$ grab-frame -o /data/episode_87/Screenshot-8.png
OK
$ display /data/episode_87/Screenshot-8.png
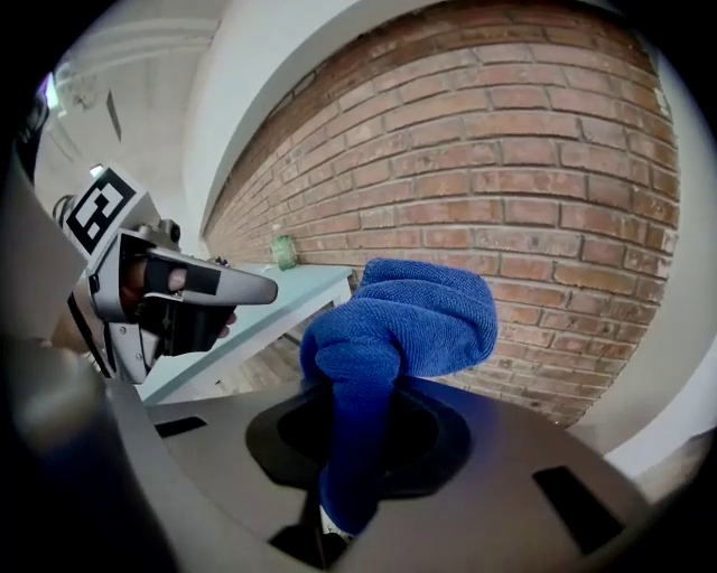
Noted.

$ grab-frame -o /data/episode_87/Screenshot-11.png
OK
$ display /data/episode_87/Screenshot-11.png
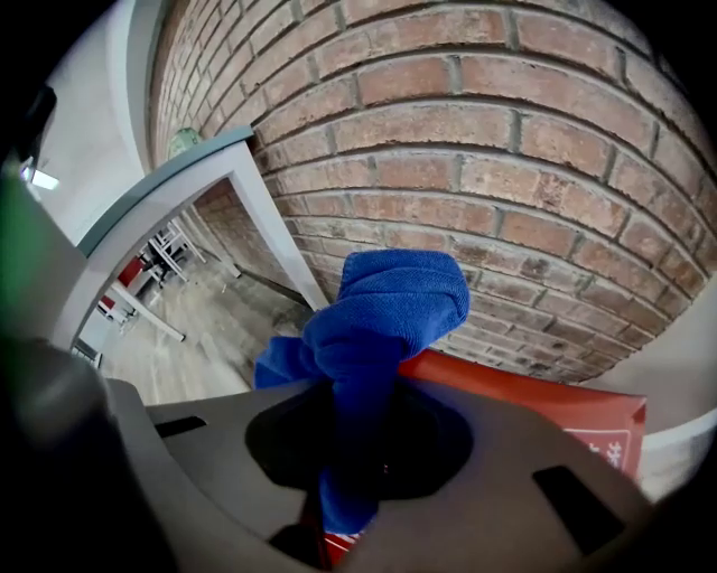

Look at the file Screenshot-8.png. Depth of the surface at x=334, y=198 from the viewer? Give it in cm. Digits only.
50.4
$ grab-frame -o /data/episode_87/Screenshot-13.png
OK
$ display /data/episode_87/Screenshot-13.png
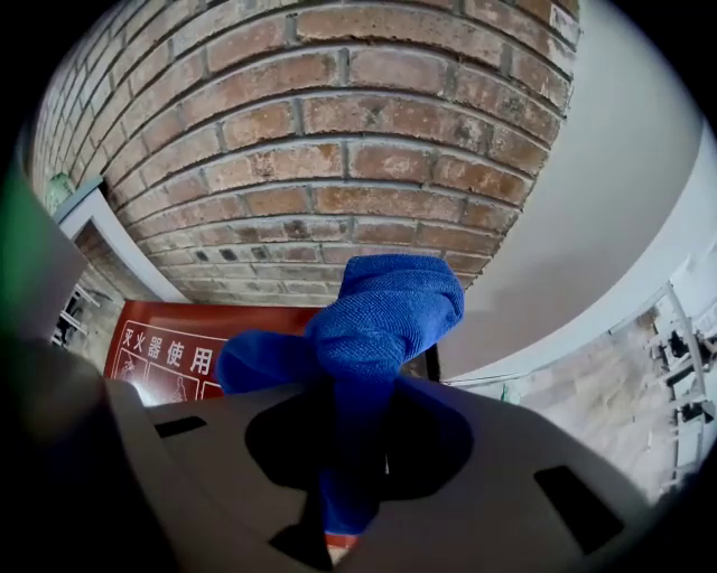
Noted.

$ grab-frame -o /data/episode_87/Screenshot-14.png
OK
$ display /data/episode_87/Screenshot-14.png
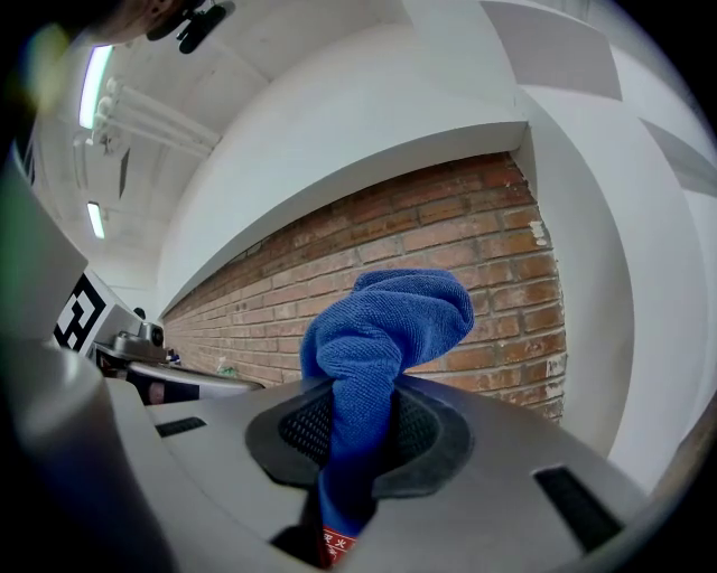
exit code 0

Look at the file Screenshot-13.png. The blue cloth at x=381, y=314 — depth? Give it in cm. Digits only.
7.5
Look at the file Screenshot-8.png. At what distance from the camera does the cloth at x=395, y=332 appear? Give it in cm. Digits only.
8.0
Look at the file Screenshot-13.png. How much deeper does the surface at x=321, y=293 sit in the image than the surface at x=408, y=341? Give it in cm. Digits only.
37.2
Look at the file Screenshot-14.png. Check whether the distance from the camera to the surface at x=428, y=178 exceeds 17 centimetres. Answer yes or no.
Yes
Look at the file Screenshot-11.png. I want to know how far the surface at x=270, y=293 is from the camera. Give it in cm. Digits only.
106.7
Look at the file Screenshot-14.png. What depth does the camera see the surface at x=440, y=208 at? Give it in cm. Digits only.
37.6
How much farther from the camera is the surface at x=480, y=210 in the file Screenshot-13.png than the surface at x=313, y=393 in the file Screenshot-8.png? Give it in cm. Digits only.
16.9
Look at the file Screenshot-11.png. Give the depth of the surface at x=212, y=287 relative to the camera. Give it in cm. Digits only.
128.3
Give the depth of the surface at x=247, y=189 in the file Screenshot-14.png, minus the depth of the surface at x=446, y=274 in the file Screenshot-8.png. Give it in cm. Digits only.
42.1
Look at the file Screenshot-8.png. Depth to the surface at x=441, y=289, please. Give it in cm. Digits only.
8.7
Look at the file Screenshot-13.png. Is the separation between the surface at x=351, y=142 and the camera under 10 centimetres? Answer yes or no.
No
